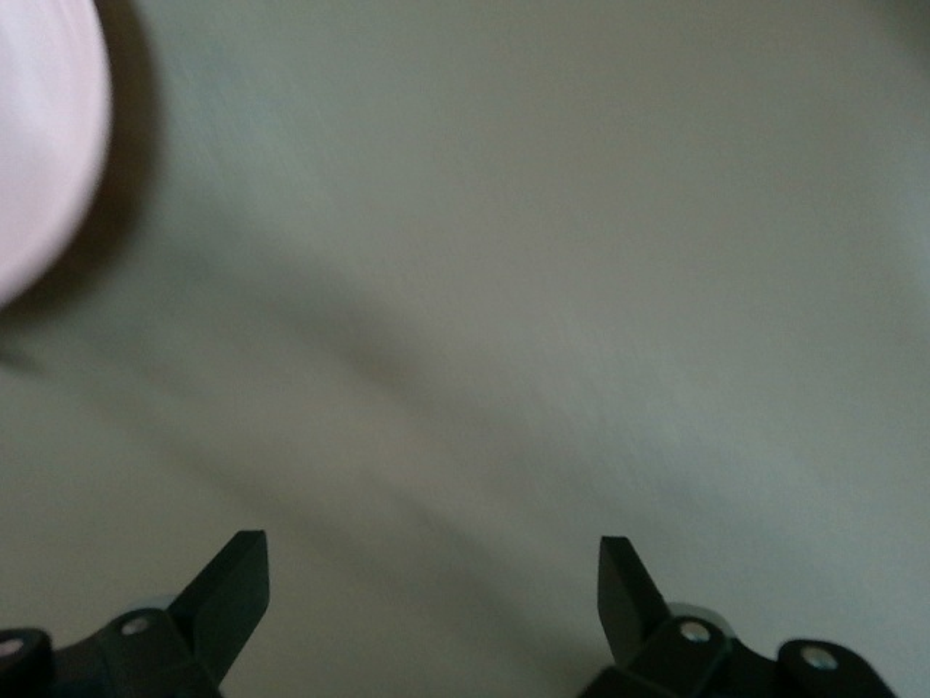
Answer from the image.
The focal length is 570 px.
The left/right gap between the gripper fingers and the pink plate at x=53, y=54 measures 14.6 cm left.
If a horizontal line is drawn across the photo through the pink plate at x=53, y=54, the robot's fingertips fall below it.
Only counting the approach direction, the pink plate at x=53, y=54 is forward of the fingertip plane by 6.1 cm.
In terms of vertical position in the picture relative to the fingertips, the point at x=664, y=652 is further down.
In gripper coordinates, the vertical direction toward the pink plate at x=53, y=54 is up.
